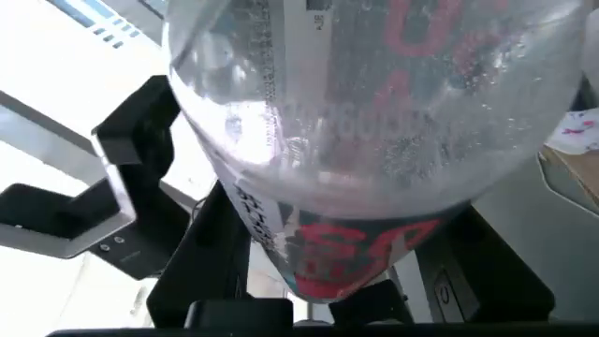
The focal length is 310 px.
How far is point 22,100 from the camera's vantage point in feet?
3.975

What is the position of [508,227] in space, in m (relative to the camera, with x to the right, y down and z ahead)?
(0.893, 0.253, 1.279)

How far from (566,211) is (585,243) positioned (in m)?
0.142

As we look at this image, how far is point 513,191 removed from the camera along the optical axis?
1348 millimetres

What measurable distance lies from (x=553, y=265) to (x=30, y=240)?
1.441 m

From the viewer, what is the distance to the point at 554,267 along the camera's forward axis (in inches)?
42.30

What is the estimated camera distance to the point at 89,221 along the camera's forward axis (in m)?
0.265

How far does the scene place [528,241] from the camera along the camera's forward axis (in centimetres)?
118.7

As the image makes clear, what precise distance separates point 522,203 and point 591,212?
226 millimetres

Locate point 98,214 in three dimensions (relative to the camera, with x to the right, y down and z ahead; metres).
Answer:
(-0.173, 0.041, 0.261)

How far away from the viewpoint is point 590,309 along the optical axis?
945 millimetres

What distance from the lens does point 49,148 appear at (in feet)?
4.031

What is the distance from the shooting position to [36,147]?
1241 millimetres

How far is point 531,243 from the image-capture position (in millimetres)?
1174

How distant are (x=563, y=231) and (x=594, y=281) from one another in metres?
0.193

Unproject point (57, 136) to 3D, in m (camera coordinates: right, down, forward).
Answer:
(-0.985, -0.128, 1.232)

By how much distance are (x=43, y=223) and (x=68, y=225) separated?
0.71 inches
